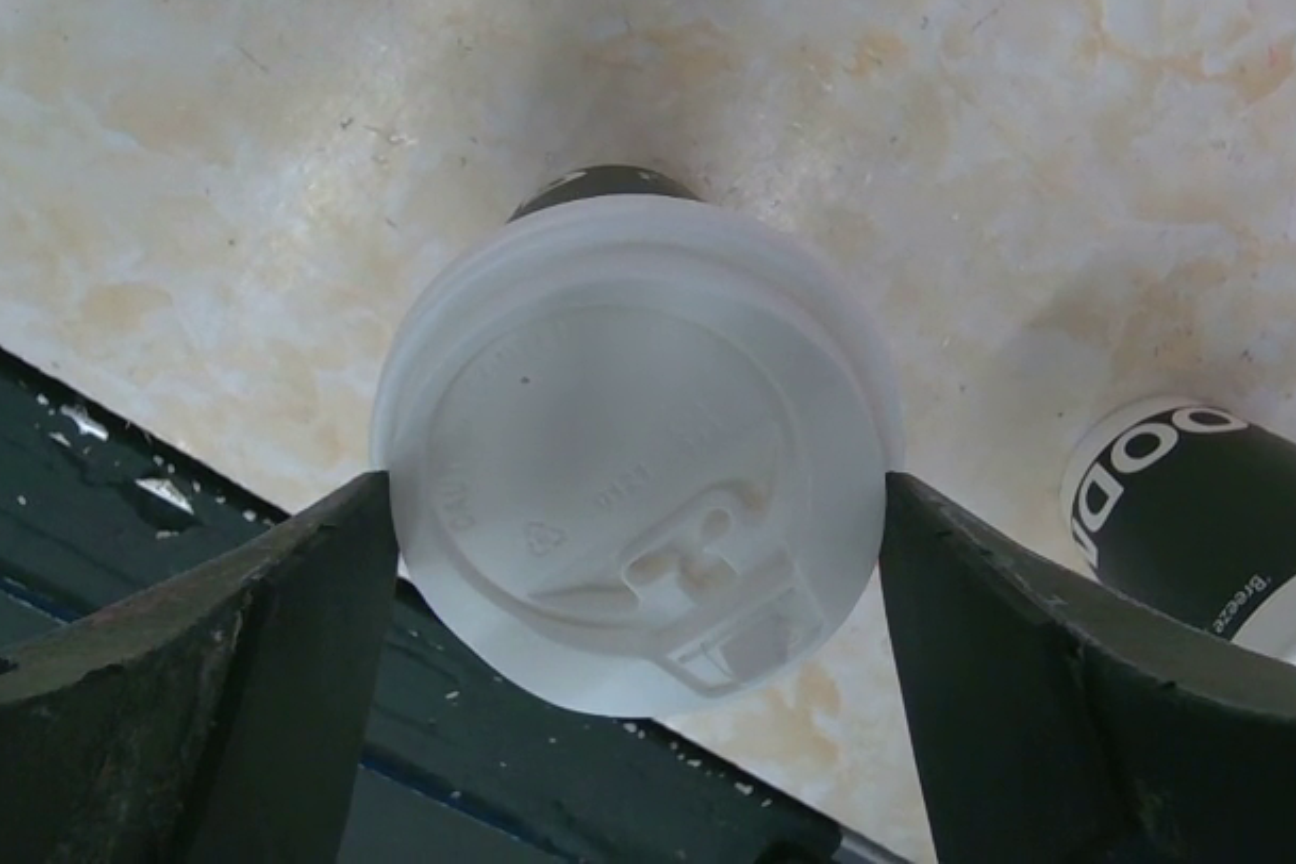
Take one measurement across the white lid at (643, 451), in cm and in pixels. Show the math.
Actual size ≈ 8.6 cm
Endpoints: (570, 202), (717, 698)
Size in pixels = sqrt((717 - 570)^2 + (698 - 202)^2) = 517 px
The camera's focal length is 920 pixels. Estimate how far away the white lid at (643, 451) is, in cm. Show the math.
Distance from the camera = focal length * actual size / size in pixels = 920 * 8.6 / 517 = 15.3 cm
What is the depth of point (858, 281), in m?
0.27
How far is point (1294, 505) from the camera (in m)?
0.22
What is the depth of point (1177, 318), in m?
0.28
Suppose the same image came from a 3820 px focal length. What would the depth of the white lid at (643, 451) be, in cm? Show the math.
Distance from the camera = focal length * actual size / size in pixels = 3820 * 8.6 / 517 = 63.5 cm
